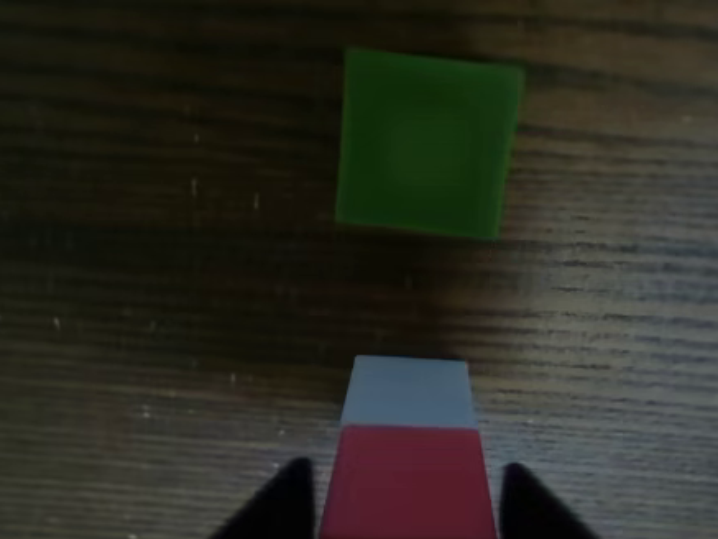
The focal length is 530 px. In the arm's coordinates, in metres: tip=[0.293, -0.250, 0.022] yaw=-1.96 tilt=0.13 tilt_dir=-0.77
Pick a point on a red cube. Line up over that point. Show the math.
Red cube: pixel (408, 513)
Spot straight below the gripper: (402, 494)
Offset right in the image ≈ 0.001 m
Offset up in the image ≈ 0.010 m (as if seen from straight overhead; perspective puts the point's pixel below the landing spot)
Image right, in the arm's axes = (cos(yaw), sin(yaw)) = (cos(-1.96), sin(-1.96)) = (-0.379, -0.925)
Image up, in the arm's axes = (-sin(yaw), cos(yaw)) = (0.925, -0.379)
Move = offset right × image right + offset up × image up = 0.001 × (-0.379, -0.925) + 0.010 × (0.925, -0.379) = (0.009, -0.005) m
Goal = tip + move = (0.293, -0.250) + (0.009, -0.005) = (0.302, -0.255) m
Length of the move = √(0.009² + (-0.005)²) = 0.010 m
Already lined up (within 0.02 m)? 0.010 < 0.02, so yes
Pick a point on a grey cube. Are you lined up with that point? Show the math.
Grey cube: pixel (408, 391)
Spot straight below the gripper: (402, 494)
Offset right in the image ≈ 0.001 m
Offset up in the image ≈ 0.011 m
Image right, in the arm's axes = (cos(yaw), sin(yaw)) = (cos(-1.96), sin(-1.96)) = (-0.379, -0.925)
Image up, in the arm's axes = (-sin(yaw), cos(yaw)) = (0.925, -0.379)
Move = offset right × image right + offset up × image up = 0.001 × (-0.379, -0.925) + 0.011 × (0.925, -0.379) = (0.010, -0.005) m
Goal = tip + move = (0.293, -0.250) + (0.010, -0.005) = (0.303, -0.255) m
Length of the move = √(0.010² + (-0.005)²) = 0.011 m
Lined up (within 0.02 m)? 0.011 < 0.02, so yes
